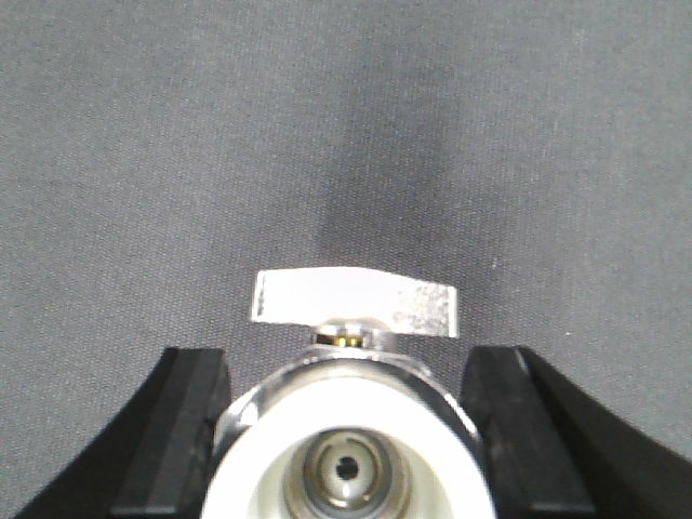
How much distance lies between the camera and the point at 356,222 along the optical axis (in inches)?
10.49

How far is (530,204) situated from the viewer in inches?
10.66

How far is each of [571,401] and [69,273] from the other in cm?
23.8

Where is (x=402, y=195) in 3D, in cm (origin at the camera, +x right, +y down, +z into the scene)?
(2.9, -2.4, 27.0)

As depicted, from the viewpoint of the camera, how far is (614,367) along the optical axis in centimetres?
25.8

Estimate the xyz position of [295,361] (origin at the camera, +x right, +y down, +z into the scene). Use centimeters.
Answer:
(-0.9, 2.2, 9.8)

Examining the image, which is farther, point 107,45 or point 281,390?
point 107,45

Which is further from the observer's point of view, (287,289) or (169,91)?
(169,91)

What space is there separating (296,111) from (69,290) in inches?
5.52

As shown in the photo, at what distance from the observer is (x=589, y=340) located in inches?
10.22

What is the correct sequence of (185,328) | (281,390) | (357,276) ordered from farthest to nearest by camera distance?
(185,328) → (357,276) → (281,390)

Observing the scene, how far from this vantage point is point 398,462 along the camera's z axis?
117 mm

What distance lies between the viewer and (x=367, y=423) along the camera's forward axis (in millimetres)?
88

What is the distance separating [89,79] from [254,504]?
25.1cm

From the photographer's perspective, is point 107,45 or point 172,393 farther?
point 107,45

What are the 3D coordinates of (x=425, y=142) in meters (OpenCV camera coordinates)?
(0.041, -0.051, 0.274)

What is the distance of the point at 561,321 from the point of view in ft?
0.856

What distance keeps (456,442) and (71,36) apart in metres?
0.291

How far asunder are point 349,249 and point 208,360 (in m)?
0.164

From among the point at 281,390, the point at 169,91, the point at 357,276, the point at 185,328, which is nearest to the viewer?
the point at 281,390

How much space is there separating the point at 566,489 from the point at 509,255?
199mm

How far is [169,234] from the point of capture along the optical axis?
264mm

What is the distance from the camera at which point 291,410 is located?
88mm
